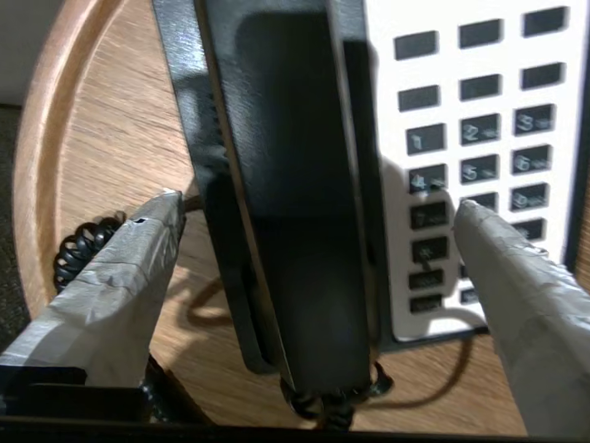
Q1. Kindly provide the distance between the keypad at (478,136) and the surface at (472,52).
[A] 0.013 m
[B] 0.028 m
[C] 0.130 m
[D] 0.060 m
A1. [B]

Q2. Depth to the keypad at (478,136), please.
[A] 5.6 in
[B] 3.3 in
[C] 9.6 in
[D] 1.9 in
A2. [A]

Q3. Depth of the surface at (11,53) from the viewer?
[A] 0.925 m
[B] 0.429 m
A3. [B]

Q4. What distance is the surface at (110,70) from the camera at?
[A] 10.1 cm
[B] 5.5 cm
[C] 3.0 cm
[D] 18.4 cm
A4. [D]

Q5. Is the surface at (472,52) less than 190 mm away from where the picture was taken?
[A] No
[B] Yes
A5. [B]

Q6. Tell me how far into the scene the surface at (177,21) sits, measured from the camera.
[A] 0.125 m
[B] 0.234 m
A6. [A]

